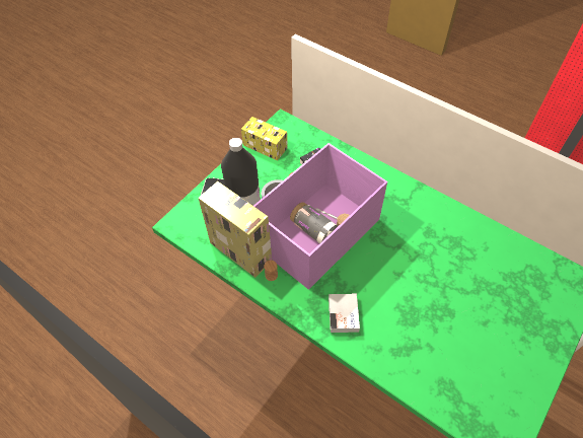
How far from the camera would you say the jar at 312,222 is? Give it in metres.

Looks like 1.38 m.

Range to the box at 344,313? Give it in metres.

Depth: 1.27 m.

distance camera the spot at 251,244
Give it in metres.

The depth is 1.23 m.

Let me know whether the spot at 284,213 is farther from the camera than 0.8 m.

Yes.

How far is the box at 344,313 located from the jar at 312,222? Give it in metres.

Around 0.26 m.

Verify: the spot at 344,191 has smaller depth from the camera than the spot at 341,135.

Yes.

